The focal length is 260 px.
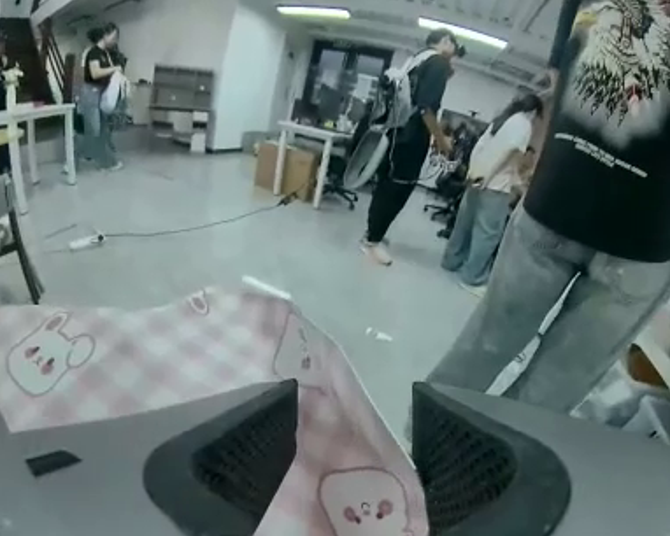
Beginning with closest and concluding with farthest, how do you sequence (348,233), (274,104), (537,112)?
(537,112)
(348,233)
(274,104)

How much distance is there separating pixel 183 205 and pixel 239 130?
2.797 meters

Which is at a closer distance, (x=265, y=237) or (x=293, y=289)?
(x=293, y=289)

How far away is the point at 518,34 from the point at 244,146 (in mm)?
4492

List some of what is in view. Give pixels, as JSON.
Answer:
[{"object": "tablecloth", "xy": [332, 507]}]

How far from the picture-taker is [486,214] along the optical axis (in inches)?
65.14

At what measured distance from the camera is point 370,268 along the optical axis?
1.791 m

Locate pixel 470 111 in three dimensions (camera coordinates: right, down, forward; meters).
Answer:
(2.365, -2.776, 3.886)

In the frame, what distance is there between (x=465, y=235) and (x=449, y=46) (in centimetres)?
134.1

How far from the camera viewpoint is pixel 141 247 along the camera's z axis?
4.617 ft

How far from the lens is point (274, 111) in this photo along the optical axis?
465.1 centimetres

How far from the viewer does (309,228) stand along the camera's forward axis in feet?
6.998

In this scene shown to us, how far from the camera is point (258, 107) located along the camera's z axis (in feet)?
13.888

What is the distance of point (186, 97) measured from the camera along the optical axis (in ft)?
10.401

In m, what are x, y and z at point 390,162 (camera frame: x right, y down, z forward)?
(0.338, -0.661, 1.549)

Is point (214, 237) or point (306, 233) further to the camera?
point (306, 233)

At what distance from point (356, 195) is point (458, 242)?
5.059 feet

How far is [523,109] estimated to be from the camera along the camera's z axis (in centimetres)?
136.7
